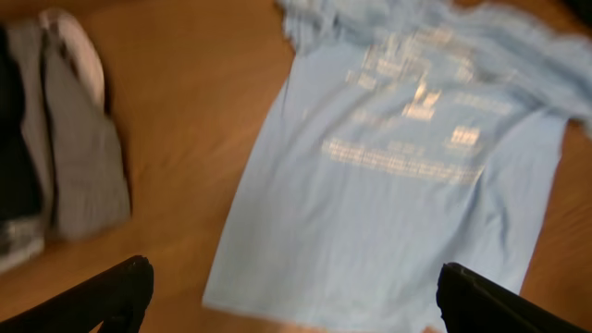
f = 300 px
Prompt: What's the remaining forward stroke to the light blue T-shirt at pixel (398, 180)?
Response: approximately 0.334 meters

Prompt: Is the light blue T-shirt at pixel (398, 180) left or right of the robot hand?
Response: right

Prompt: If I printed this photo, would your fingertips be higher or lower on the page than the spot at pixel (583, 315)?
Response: higher

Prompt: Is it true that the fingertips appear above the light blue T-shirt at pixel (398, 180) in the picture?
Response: no

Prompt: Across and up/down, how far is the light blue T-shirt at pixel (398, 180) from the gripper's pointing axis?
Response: 0.155 meters to the right; 0.149 meters down

